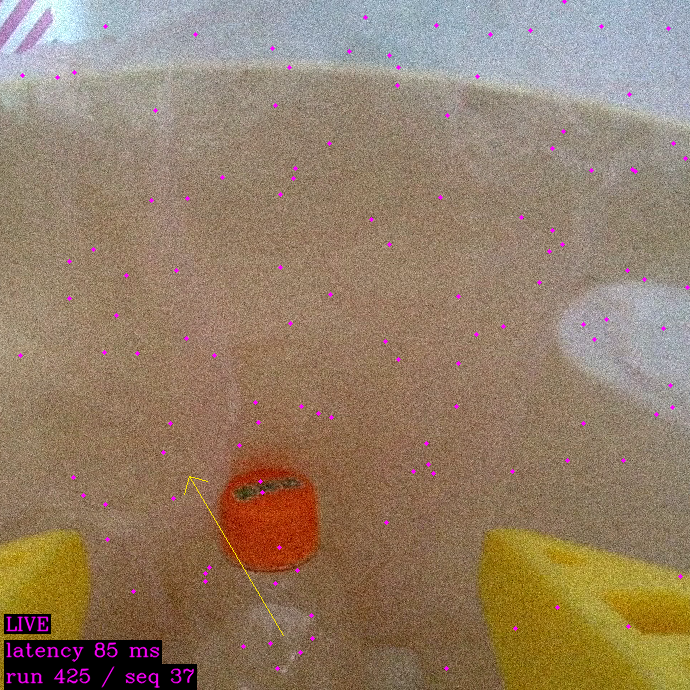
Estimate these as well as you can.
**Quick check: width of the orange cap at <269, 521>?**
My estimate is 0.029 metres.

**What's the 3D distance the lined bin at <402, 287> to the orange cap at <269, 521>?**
Best guess: 0.084 metres.

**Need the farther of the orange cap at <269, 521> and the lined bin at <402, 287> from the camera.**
the orange cap

